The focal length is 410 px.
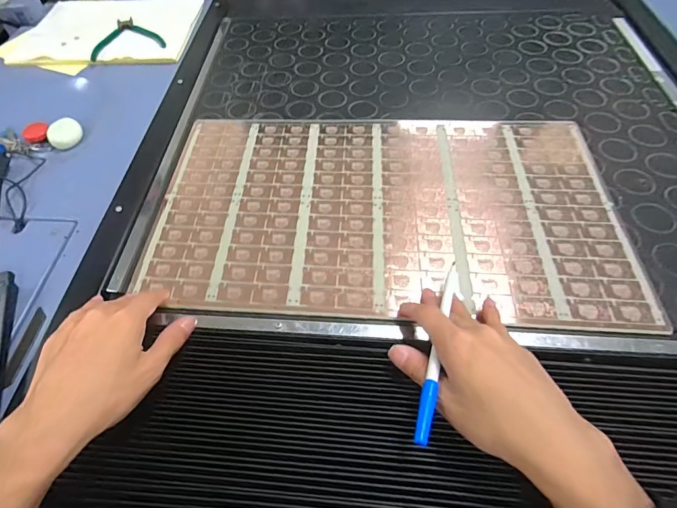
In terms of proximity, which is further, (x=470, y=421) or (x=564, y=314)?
(x=564, y=314)

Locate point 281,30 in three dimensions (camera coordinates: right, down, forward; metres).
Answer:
(-0.104, -0.401, 0.729)

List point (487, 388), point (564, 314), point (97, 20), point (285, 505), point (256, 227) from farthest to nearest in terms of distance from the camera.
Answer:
point (97, 20), point (256, 227), point (564, 314), point (285, 505), point (487, 388)

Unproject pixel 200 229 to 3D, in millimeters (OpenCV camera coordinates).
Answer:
(-161, -28, 460)

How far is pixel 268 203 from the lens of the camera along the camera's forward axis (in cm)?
48.4

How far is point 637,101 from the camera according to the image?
22.97 inches

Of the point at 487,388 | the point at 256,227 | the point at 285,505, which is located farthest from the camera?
the point at 256,227

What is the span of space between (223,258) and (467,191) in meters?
0.291

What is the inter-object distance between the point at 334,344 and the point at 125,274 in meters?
0.237

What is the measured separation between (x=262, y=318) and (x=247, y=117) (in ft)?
1.075

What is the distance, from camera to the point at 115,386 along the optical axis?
0.938ft

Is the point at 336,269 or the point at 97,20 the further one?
the point at 97,20

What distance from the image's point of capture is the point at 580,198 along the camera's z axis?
48.6 cm

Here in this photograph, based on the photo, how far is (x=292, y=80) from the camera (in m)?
0.635

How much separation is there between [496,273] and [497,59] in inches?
15.95

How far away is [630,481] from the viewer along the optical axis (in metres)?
0.261

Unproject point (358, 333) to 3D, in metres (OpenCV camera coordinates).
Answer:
(0.018, 0.074, 0.385)

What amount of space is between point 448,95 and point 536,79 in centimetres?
13.0

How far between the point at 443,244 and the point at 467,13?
20.86 inches

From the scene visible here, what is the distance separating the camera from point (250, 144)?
54.7 centimetres

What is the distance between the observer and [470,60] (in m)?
0.658

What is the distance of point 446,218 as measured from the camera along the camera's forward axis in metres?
0.470

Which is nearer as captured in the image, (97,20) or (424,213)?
(424,213)
